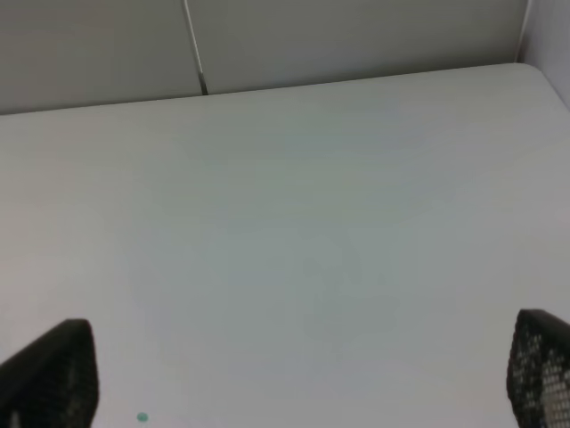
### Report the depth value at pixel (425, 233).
approx. 492 millimeters

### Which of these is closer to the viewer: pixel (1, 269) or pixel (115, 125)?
pixel (1, 269)

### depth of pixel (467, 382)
approx. 394 millimeters

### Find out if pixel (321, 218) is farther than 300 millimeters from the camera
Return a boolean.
true

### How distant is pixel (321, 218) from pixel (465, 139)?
approx. 188 millimeters

